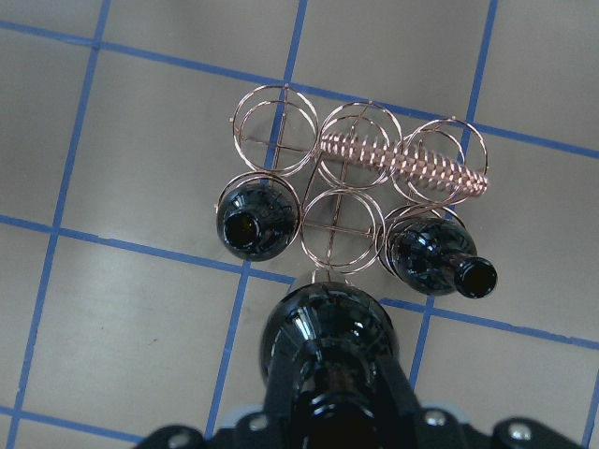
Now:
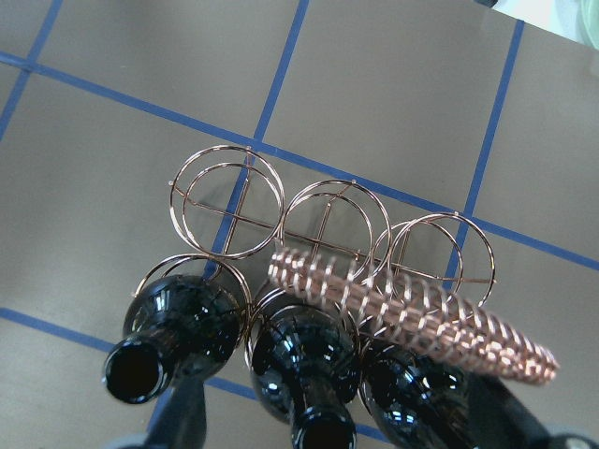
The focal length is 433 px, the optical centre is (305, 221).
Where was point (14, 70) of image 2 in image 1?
[86, 49]
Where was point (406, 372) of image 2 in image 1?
[420, 238]
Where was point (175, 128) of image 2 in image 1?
[219, 80]
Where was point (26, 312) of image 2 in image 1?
[129, 240]
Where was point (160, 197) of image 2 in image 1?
[216, 138]
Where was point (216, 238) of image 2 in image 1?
[264, 166]
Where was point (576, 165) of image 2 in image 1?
[563, 66]
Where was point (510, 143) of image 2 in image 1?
[503, 55]
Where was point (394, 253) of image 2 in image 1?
hidden
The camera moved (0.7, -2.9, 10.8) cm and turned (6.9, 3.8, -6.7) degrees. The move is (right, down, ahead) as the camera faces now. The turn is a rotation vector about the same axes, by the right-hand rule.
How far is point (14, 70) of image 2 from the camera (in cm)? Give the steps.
Match in image 1: (86, 49)
Lens distortion: small
Corrected for the turn = (86, 49) rotated by (-6.9, -3.8, 6.7) degrees = (78, 77)
Shift in x = 78 - 14 = 64 px
Pixels from centre = 78 - 305 = -227 px
Depth = (focal length · move right - pixels from centre · move ahead) / shift = (433 · 0.7 - (-227) · 10.8) / 64 = (303.1 - (-2451.6)) / 64 = 2754.7 / 64 = 43.0 cm
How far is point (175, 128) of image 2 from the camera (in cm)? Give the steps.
Match in image 1: (219, 80)
Lens distortion: small
Corrected for the turn = (219, 80) rotated by (-6.9, -3.8, 6.7) degrees = (206, 124)
Shift in x = 206 - 175 = 31 px
Pixels from centre = 206 - 305 = -99 px
Depth = (focal length · move right - pixels from centre · move ahead) / shift = (433 · 0.7 - (-99) · 10.8) / 31 = (303.1 - (-1069.2)) / 31 = 1372.3 / 31 = 44.3 cm
